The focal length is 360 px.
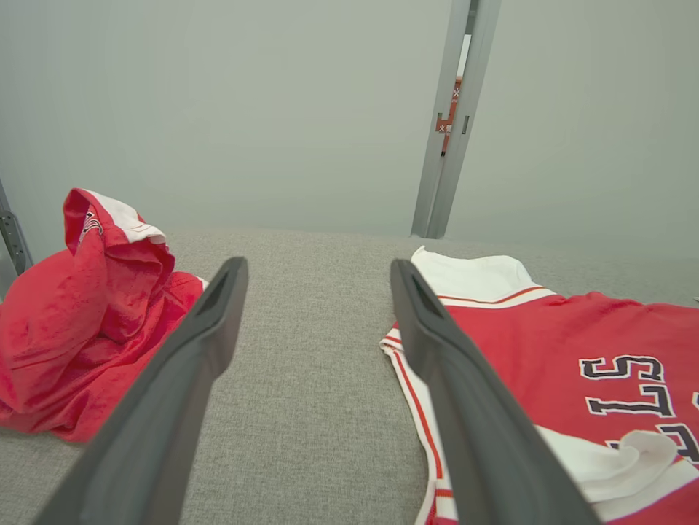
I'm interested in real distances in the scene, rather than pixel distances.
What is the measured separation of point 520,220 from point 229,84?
68.2cm

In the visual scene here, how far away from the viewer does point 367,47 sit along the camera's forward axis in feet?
2.10

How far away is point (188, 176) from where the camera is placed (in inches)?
29.18

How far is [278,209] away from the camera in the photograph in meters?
0.79

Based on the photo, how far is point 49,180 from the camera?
2.378ft

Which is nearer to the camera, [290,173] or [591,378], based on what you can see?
[591,378]

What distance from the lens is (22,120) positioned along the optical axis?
2.154ft

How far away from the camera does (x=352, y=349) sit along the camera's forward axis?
29.5 cm

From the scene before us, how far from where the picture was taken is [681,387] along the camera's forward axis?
28.6cm

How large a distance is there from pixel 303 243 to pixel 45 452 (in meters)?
0.33

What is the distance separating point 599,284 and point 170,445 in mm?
487

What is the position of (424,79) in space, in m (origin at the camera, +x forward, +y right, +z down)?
(0.676, 0.142, -0.345)

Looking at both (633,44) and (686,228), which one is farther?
(686,228)

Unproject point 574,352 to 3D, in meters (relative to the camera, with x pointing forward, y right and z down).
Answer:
(0.310, 0.181, 0.073)

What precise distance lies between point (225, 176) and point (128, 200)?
243 mm

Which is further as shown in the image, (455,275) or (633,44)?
(633,44)

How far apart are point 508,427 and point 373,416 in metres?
0.20

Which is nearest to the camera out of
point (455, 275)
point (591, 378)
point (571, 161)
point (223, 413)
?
point (223, 413)

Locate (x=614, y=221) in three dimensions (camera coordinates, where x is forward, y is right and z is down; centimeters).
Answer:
(84.3, 58.5, -9.2)

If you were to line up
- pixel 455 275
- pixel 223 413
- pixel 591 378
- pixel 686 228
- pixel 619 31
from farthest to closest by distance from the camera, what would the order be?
pixel 686 228
pixel 619 31
pixel 455 275
pixel 591 378
pixel 223 413

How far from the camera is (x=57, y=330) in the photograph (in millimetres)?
184

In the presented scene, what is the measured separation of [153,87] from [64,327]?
2.112 ft

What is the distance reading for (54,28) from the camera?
0.58 meters
